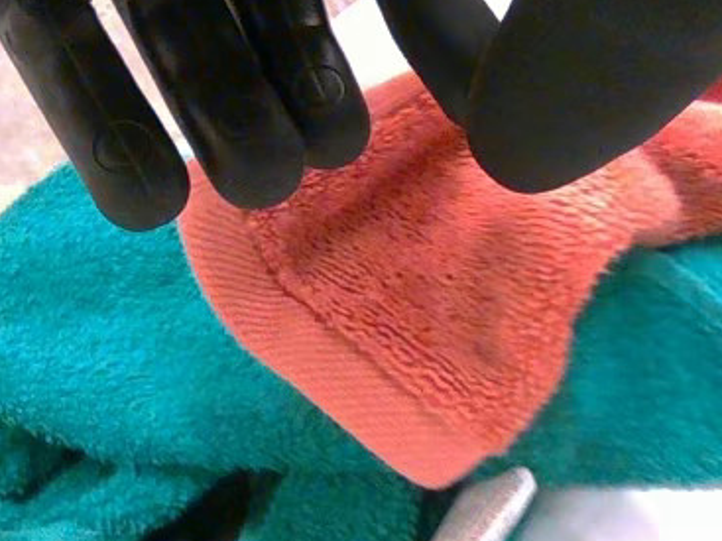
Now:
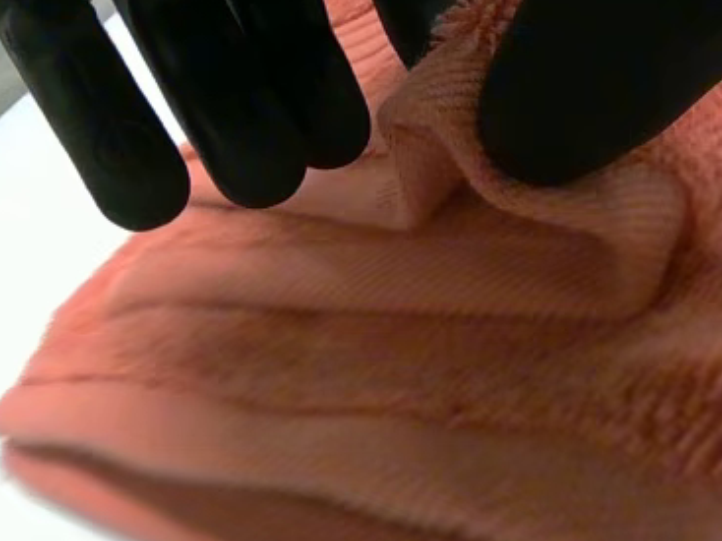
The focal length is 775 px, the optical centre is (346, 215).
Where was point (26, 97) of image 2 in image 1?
out of view
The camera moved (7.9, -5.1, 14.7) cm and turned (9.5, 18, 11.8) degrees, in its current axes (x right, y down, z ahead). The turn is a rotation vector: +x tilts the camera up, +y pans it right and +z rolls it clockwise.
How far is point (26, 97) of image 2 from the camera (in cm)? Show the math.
Same point in image 1: out of view, so can't triangulate
Depth by eye ≈ 61.5 cm
